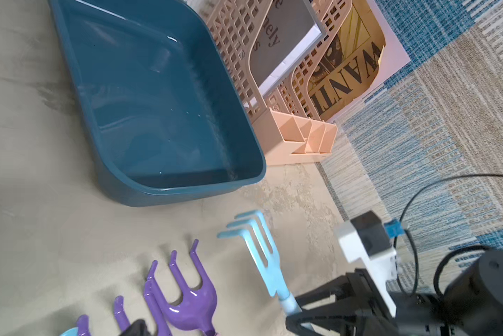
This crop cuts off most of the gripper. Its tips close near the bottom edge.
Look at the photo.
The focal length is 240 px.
The lateral correction needed for the purple hand fork at <191, 315> is to the left.
Along the tool axis, the purple hand fork at <191, 315> sits beyond the tool tip by 12.6 cm.
